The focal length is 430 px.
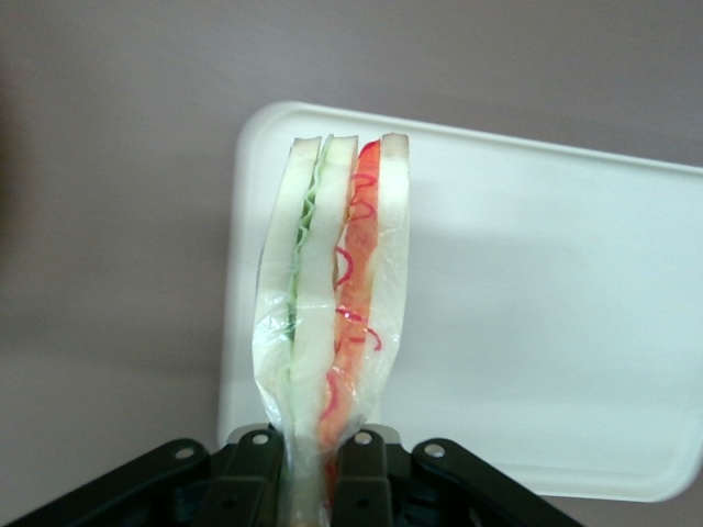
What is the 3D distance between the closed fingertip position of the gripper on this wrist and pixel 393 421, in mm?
180

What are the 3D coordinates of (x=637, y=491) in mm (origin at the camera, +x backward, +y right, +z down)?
(-359, 240, 188)

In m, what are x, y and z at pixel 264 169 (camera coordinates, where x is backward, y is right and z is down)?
(-0.270, -0.057, -0.063)

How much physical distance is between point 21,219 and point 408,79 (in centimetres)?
26.2

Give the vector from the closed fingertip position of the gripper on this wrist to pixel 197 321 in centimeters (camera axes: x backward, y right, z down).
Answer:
(-13.5, -9.8, -1.6)

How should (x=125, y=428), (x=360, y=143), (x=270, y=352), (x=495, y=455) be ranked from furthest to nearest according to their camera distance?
1. (x=495, y=455)
2. (x=125, y=428)
3. (x=360, y=143)
4. (x=270, y=352)

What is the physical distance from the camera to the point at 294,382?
0.384ft

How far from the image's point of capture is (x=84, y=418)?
1.025 ft

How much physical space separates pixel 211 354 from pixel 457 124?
23.1 centimetres

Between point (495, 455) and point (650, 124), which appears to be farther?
point (495, 455)

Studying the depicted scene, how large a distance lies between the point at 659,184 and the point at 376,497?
12.02 inches

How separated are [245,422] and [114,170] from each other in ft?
0.647

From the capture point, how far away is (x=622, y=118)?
0.278 meters

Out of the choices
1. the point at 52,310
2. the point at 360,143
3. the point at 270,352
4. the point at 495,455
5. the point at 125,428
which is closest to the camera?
the point at 270,352

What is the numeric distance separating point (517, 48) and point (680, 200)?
0.510ft

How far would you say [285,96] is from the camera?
263 mm

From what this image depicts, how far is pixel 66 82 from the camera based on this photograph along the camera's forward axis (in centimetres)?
25.4

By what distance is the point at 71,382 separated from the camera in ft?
0.998

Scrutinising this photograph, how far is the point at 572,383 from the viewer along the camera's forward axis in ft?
1.072

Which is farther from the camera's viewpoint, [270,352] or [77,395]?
[77,395]

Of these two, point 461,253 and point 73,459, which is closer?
point 461,253

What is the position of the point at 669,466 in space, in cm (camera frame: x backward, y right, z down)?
(-35.4, 26.3, 16.4)

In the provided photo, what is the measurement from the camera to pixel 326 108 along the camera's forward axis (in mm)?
266

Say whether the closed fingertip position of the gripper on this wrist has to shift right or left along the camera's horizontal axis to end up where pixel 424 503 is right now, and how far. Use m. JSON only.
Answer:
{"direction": "right", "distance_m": 0.030}

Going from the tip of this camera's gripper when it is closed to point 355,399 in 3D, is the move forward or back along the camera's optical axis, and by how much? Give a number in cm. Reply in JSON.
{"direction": "back", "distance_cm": 4.6}

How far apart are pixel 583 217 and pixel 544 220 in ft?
0.092

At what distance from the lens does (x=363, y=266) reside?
0.417ft
